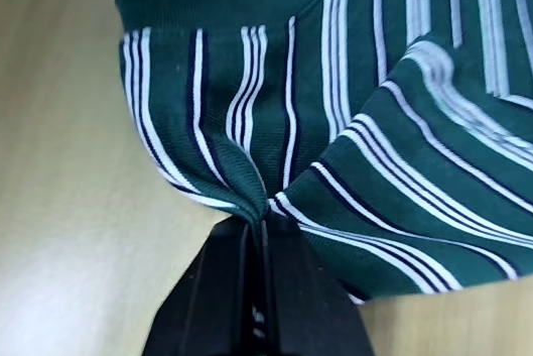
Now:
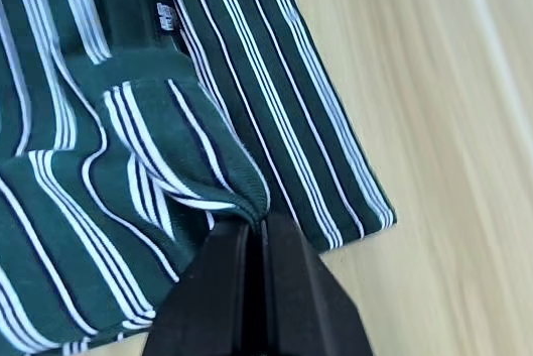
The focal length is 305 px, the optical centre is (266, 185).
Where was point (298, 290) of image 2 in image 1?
on the gripper
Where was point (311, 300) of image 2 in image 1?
on the gripper
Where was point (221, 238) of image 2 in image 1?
on the gripper
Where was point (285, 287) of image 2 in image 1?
on the gripper
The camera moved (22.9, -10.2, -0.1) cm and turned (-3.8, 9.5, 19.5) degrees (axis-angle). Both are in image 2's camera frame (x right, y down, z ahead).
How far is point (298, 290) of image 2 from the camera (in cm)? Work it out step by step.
Same point in image 1: it moves with the camera, so can't triangulate
Estimated depth ~ 6.4 cm
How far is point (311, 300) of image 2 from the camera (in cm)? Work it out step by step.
Same point in image 1: it moves with the camera, so can't triangulate
Estimated depth ~ 6.3 cm
